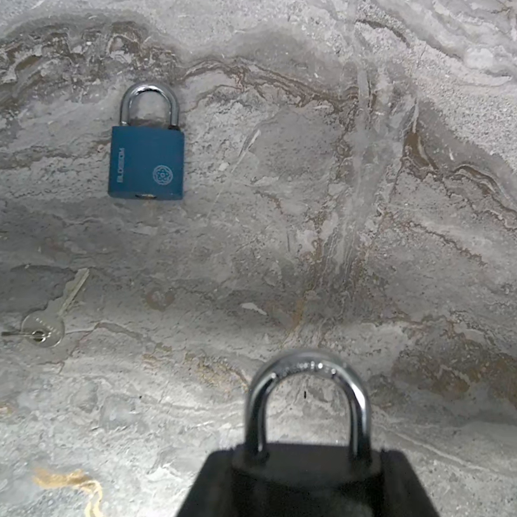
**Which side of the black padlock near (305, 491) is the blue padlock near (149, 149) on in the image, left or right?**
Left.

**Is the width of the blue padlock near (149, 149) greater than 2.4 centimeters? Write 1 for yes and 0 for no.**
1

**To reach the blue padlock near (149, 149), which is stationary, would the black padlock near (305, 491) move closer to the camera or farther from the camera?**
Farther.

